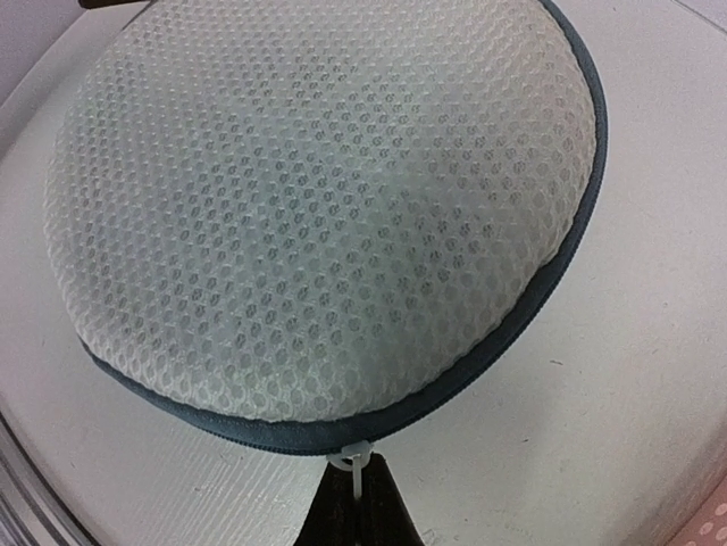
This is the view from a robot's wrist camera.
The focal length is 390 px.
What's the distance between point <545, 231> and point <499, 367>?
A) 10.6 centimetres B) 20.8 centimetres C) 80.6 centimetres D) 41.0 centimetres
A
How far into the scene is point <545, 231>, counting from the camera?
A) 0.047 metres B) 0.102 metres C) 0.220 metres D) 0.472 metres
B
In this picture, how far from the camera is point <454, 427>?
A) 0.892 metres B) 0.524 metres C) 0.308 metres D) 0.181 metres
D
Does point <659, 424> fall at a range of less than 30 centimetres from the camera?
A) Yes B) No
A
